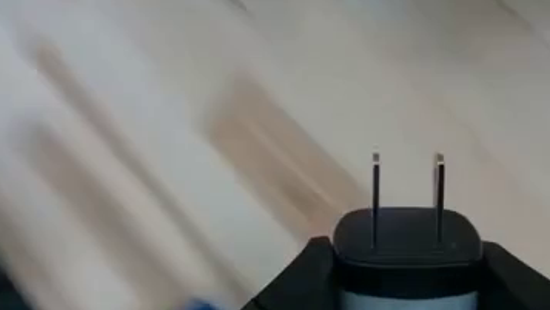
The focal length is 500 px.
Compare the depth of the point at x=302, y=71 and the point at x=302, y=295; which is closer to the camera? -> the point at x=302, y=295
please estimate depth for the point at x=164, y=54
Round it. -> 25 centimetres
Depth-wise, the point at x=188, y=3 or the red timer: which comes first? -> I don't see any red timer in this image.
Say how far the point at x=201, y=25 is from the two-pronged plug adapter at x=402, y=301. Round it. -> 19 centimetres
